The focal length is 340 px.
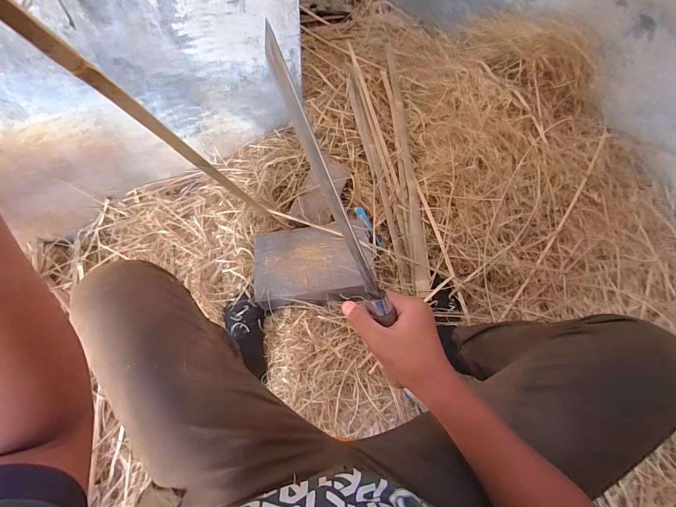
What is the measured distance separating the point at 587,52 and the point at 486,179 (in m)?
0.385

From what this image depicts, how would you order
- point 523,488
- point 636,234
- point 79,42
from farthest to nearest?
point 636,234 > point 79,42 > point 523,488

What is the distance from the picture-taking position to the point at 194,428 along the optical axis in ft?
1.259

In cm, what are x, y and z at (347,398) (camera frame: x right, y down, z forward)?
(2.0, 31.8, 74.7)

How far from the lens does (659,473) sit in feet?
2.227

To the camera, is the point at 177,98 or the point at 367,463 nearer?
the point at 367,463

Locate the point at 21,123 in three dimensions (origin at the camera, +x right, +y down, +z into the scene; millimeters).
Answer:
(-609, -248, 648)

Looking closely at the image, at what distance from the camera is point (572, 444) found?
0.379 meters

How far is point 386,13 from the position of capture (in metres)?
1.349

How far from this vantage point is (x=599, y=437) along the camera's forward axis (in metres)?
0.374

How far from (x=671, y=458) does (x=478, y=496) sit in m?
0.619

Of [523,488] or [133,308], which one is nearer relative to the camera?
[523,488]

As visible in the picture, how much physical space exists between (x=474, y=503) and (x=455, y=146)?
0.759m

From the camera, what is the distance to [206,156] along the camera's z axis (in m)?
0.925

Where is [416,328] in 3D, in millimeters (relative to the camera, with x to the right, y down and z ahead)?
(78, 76, 346)

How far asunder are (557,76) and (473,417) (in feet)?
3.044

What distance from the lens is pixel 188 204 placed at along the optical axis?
92.9cm

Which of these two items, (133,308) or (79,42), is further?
(79,42)

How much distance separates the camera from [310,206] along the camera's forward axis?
886mm

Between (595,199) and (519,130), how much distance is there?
244 millimetres

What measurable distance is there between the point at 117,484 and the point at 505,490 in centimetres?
73.6

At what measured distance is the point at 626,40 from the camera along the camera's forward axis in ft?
2.640

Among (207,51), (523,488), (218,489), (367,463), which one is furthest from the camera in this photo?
(207,51)
